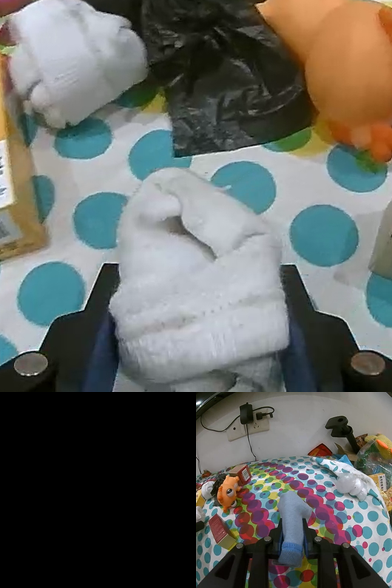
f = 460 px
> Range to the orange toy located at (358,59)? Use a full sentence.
From where the picture was taken, the orange toy located at (358,59) is about 142 millimeters away.
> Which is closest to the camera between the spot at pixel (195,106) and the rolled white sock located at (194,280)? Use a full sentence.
The spot at pixel (195,106) and the rolled white sock located at (194,280) differ in depth, and the closer of them is the rolled white sock located at (194,280).
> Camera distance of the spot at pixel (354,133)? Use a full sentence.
From where the picture was taken, the spot at pixel (354,133) is about 163 millimeters away.
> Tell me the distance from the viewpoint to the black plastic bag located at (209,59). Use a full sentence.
The depth of the black plastic bag located at (209,59) is 175 millimeters.
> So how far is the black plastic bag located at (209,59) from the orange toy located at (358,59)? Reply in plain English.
Straight-line distance, the black plastic bag located at (209,59) to the orange toy located at (358,59): 60 millimeters.
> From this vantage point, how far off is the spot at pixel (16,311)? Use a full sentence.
The estimated depth of the spot at pixel (16,311) from the camera is 144 millimeters.
